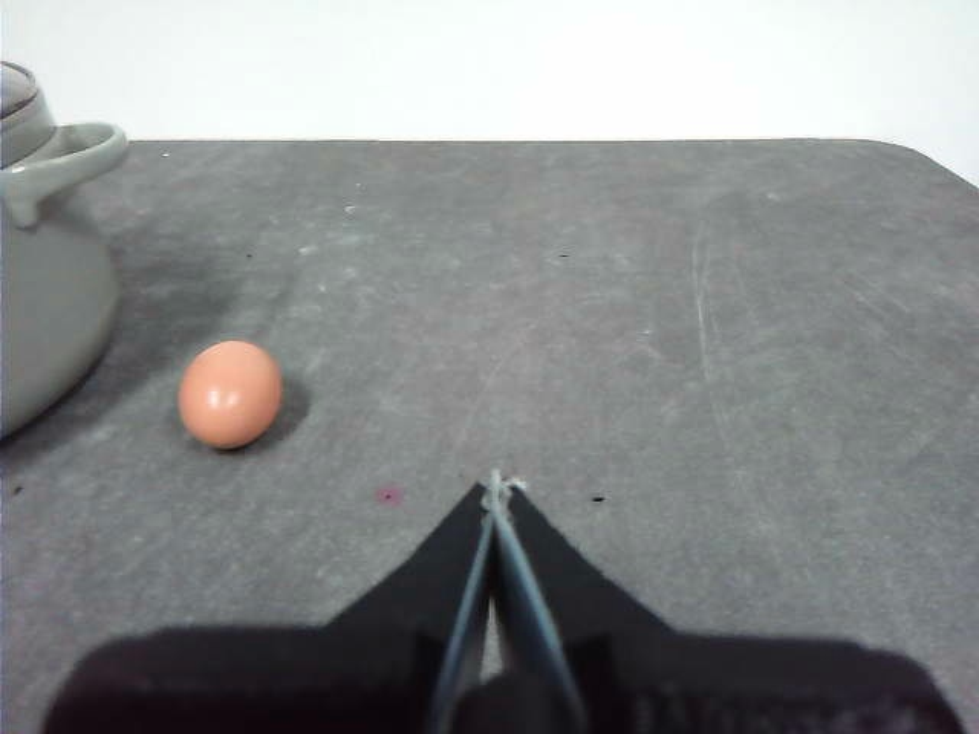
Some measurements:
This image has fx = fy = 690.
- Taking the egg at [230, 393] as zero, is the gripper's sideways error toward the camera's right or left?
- Right
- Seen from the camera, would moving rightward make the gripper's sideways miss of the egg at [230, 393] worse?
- Yes
